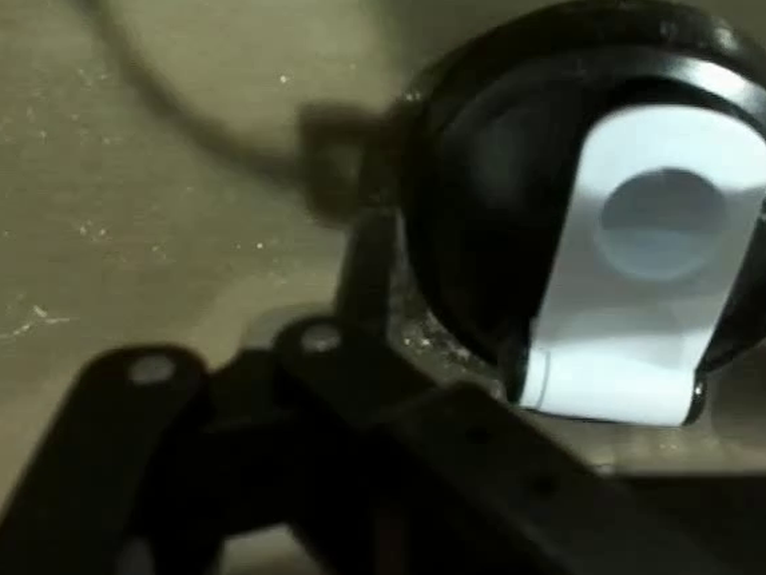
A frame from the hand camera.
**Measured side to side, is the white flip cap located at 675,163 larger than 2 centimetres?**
Yep

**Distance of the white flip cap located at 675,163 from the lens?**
176 millimetres

